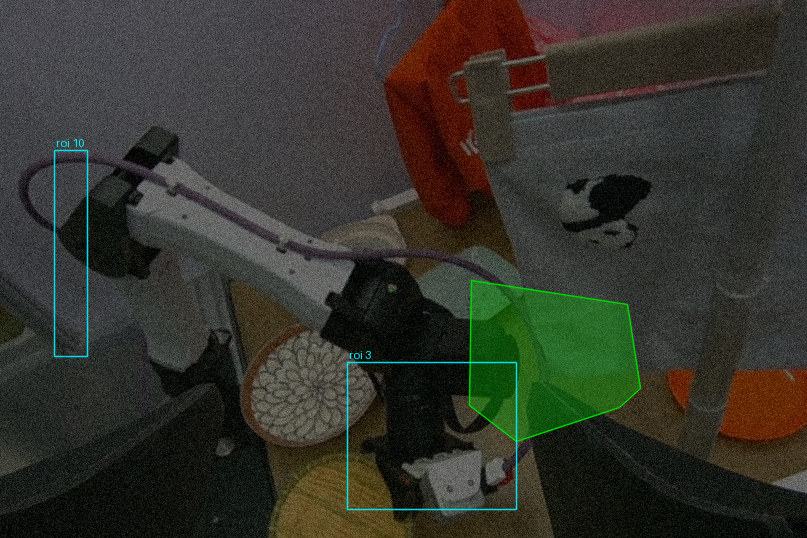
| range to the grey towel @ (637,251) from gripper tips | 10.3 inches |
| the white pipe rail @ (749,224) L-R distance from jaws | Right 7.1 inches |
